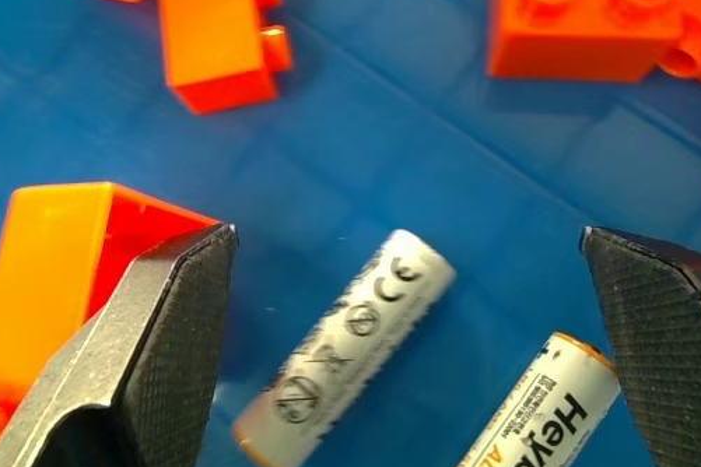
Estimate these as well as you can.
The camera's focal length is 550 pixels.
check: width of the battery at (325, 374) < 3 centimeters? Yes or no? Yes
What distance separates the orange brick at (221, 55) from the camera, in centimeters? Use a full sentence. Measured from the camera, the orange brick at (221, 55) is 11.6 centimeters away.
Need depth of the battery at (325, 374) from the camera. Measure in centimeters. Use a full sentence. The battery at (325, 374) is at a depth of 10.0 centimeters.
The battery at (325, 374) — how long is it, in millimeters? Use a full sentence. The overall length of the battery at (325, 374) works out to 50 millimeters.
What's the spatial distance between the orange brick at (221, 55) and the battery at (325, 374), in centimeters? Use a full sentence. The real-world distance between the orange brick at (221, 55) and the battery at (325, 374) is approximately 6.8 centimeters.
